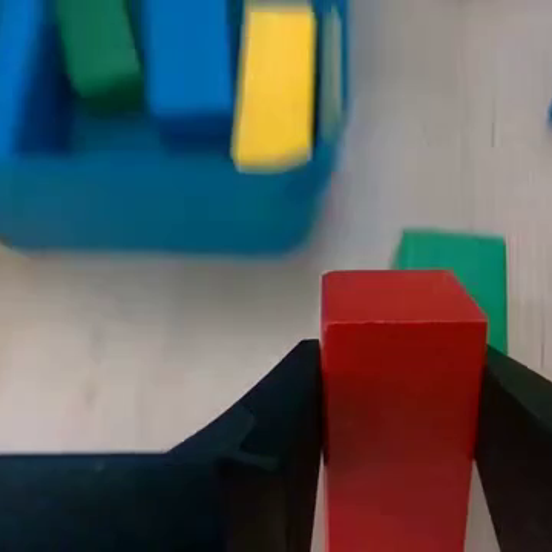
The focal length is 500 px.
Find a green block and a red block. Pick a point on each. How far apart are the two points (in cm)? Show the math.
Green block: pixel (105, 69), depth: about 16.8 cm
Red block: pixel (404, 322), depth: about 8.2 cm
Difference across the image: about 12.0 cm
Depth difference = 16.8 - 8.2 = 8.6 cm
Straight-line distance = sqrt(difference across the image^2 + depth difference^2) = sqrt(12.0^2 + 8.6^2) = 14.8 cm
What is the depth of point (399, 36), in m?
0.200
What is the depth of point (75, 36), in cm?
17.2
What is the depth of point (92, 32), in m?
0.173
